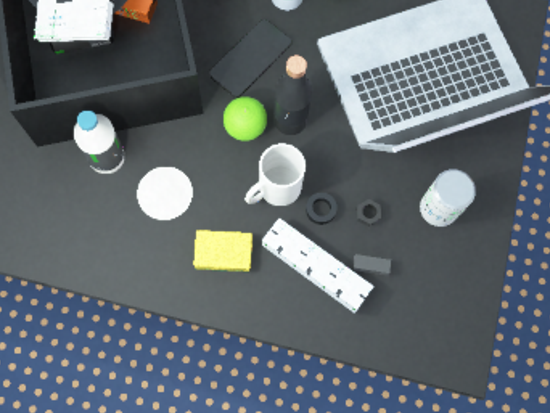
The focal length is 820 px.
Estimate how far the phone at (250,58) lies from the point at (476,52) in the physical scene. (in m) I get 0.41 metres.
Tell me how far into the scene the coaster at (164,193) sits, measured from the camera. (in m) It's roughly 1.41 metres from the lens.
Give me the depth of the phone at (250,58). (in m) Maybe 1.47 metres.
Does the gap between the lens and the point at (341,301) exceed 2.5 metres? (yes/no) No
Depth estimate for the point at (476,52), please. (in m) Close to 1.48 metres.
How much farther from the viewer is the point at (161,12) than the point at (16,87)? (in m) It's 0.20 metres deeper.
